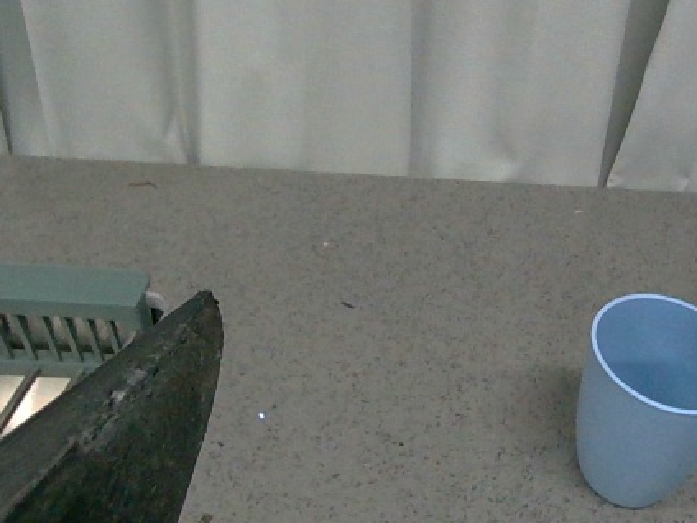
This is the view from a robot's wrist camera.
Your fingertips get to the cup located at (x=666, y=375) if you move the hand 5.0 inches right, 8.4 inches down and 7.7 inches forward.
